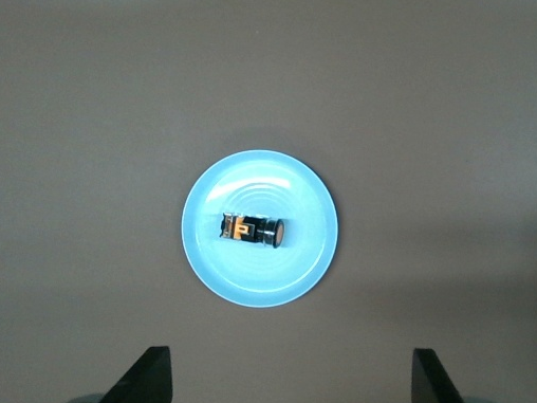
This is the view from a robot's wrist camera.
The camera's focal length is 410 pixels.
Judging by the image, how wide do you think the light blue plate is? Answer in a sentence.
The span of the light blue plate from edge to edge is 7.3 in.
